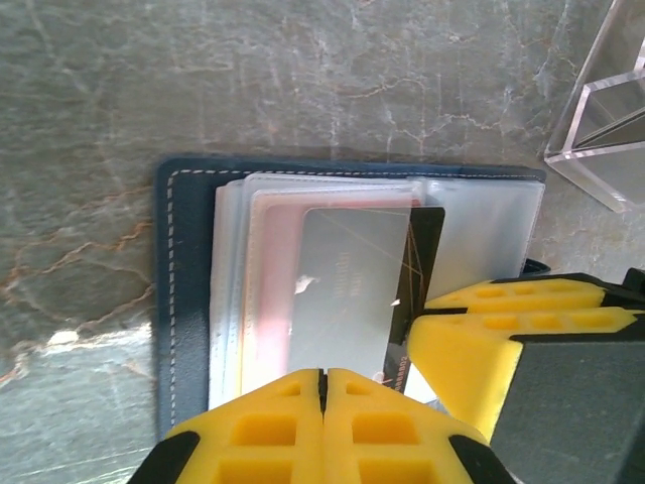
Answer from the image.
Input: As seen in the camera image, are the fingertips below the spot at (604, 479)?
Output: No.
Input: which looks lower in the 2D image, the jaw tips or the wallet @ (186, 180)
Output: The jaw tips.
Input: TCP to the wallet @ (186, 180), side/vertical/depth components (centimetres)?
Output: Left: 3.2 cm, up: 4.5 cm, forward: 1.9 cm.
